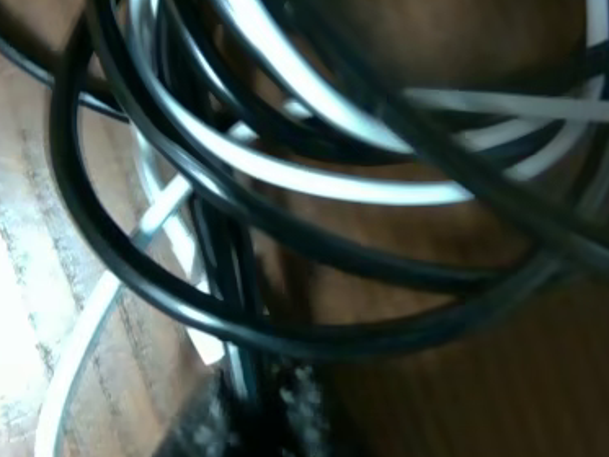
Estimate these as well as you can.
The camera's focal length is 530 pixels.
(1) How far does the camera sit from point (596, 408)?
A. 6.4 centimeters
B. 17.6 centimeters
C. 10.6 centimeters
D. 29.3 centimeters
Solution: C.
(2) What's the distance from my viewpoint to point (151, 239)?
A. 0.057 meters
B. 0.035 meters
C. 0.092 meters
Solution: C.
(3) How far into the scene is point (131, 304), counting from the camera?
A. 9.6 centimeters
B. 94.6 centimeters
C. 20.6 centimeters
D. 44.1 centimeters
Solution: A.
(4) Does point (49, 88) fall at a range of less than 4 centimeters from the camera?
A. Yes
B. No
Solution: B.
